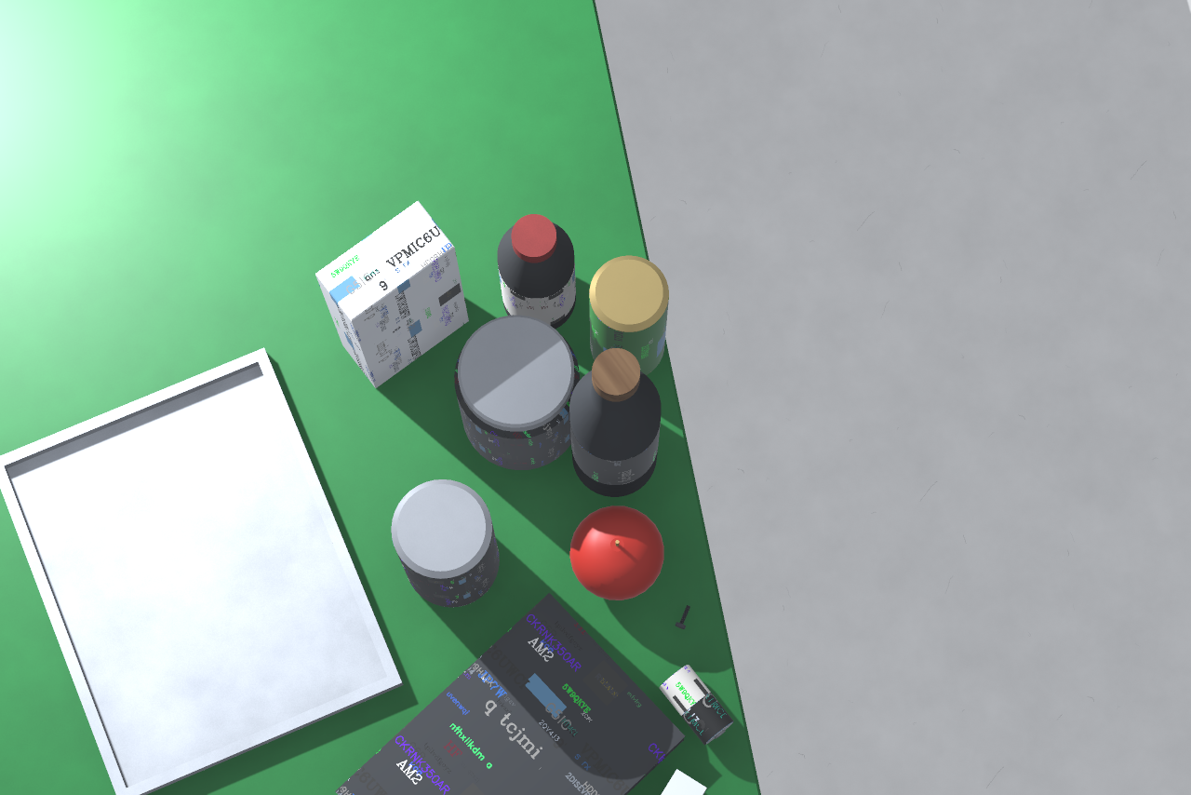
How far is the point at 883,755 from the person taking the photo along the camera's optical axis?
2304 mm

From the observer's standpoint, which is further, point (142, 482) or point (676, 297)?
point (676, 297)

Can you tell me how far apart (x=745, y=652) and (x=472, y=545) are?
30.79 inches

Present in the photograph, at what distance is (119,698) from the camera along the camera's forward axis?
1688mm

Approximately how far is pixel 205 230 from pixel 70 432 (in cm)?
17.7

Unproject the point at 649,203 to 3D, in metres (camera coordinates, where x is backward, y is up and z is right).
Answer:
(-2.440, 0.193, 0.053)

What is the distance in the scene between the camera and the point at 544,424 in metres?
1.630

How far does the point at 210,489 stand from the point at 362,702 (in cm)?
18.6

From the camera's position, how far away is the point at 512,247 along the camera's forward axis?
1.642 metres

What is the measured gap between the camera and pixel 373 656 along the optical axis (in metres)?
1.695

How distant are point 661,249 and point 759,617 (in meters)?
0.379

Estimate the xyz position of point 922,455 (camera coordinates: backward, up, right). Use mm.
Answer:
(-2375, -56, 317)

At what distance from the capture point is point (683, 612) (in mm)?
1705

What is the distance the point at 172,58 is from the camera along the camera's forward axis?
180.8 centimetres

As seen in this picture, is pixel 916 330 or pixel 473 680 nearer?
pixel 473 680

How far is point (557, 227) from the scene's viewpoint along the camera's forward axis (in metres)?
1.664
